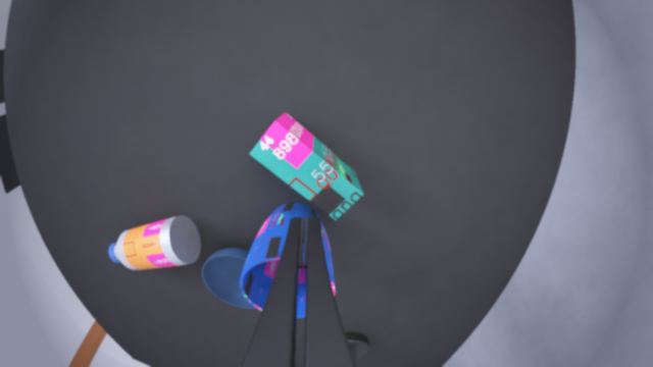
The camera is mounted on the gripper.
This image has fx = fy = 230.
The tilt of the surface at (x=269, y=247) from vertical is 1°.
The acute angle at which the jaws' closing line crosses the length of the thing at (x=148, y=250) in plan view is 15°.
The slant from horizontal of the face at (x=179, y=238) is 90°.
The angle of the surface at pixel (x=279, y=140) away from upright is 90°.
